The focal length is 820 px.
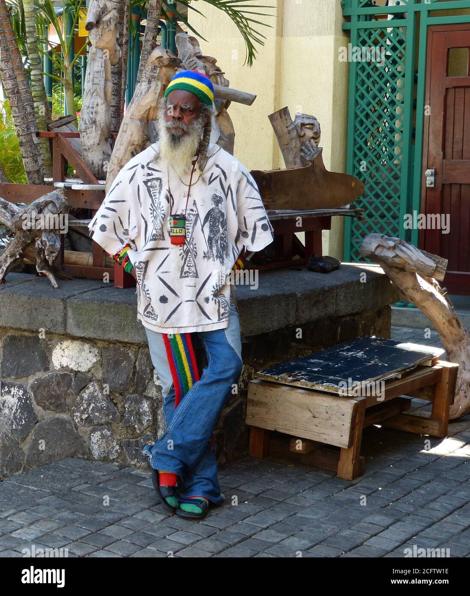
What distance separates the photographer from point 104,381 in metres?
4.38

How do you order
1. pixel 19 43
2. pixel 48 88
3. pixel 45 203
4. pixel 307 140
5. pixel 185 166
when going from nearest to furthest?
pixel 185 166
pixel 45 203
pixel 307 140
pixel 19 43
pixel 48 88

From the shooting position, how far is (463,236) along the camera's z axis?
8.12m

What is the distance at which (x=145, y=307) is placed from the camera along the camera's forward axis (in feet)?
12.4

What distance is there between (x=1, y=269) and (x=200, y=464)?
1765 millimetres

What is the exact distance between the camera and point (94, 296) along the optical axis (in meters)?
4.34

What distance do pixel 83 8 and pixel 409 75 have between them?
3.47 m

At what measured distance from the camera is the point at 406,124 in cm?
812

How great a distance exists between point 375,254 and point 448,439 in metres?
1.23

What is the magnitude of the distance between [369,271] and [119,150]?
6.44 feet

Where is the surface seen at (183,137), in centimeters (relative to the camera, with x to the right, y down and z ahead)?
(-23, -71, 364)

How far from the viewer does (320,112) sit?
332 inches

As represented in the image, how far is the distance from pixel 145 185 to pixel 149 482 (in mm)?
1475

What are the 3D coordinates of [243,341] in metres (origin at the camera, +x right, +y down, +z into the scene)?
(0.05, 0.23, 4.44)

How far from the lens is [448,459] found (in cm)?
452

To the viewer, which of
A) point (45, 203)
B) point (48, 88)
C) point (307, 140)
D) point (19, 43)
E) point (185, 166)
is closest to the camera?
point (185, 166)

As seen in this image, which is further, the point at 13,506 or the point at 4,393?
the point at 4,393

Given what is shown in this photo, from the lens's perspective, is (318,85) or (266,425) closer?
(266,425)

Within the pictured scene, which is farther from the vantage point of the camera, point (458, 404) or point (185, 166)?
point (458, 404)

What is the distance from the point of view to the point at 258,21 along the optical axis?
8703 mm

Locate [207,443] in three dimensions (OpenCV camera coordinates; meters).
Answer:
(-0.13, 0.67, 3.79)

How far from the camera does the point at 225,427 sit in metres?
4.38

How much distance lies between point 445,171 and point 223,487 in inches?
198
